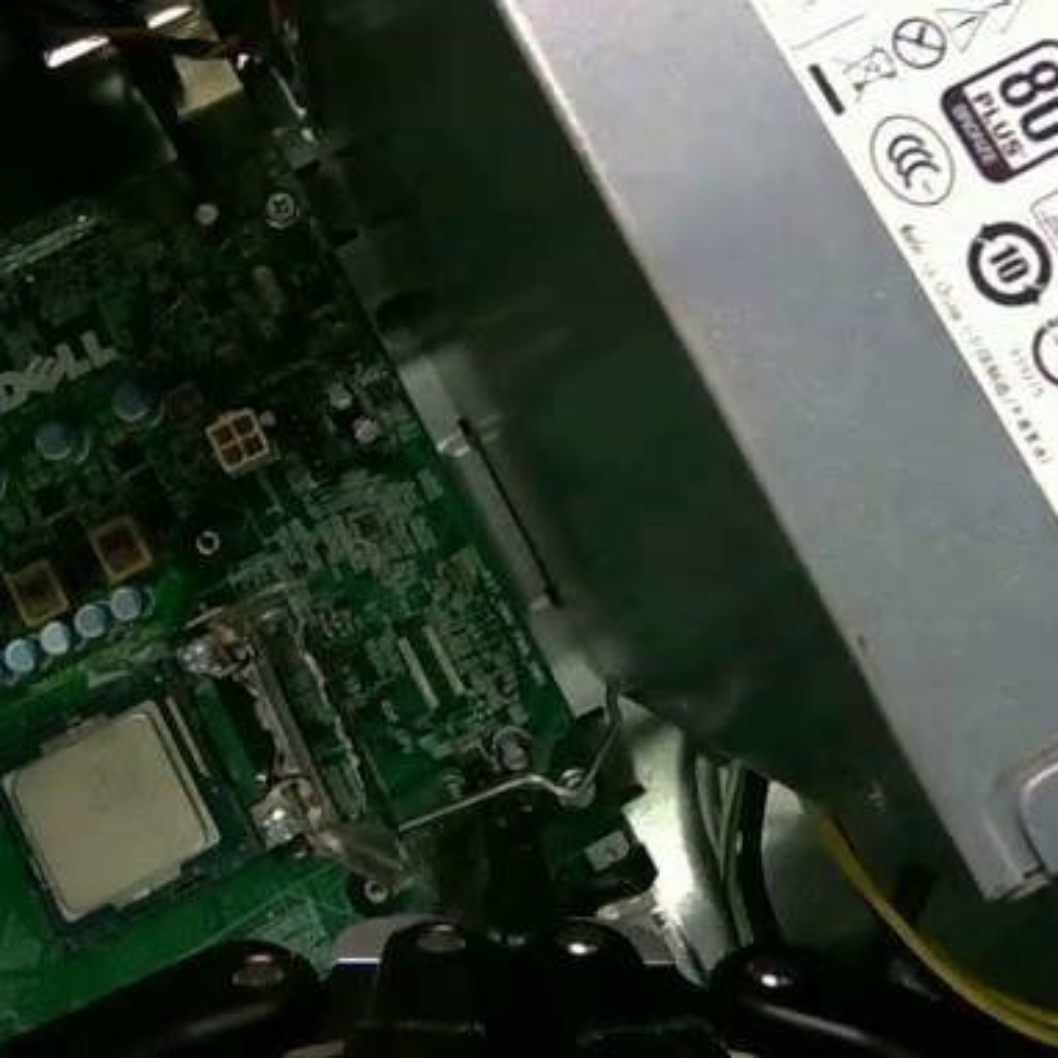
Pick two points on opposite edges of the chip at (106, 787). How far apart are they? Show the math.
Physical size ≈ 3.4 cm
Edges: (76, 727), (156, 888)
Size in pixels = √((156 − 76)² + (888 − 727)²) = 180 px
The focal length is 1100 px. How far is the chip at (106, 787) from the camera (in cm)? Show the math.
Depth = focal length × physical size / size in pixels = 1100 × 3.4 / 180 = 20.8 cm
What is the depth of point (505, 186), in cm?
11.5
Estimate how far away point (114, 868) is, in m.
0.208
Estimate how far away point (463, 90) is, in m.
0.111
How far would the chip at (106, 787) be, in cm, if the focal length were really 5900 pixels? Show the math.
Depth = focal length × physical size / size in pixels = 5900 × 3.4 / 180 = 111.4 cm
